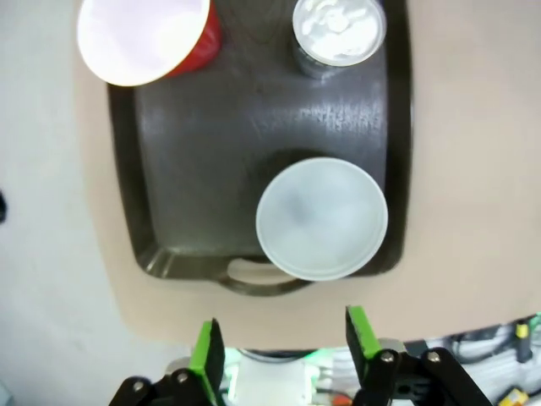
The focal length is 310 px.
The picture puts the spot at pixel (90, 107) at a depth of 280mm.
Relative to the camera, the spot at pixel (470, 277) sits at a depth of 364mm.
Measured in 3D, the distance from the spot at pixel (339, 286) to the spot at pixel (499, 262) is 261mm.
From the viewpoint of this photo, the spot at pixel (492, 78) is 271mm away.
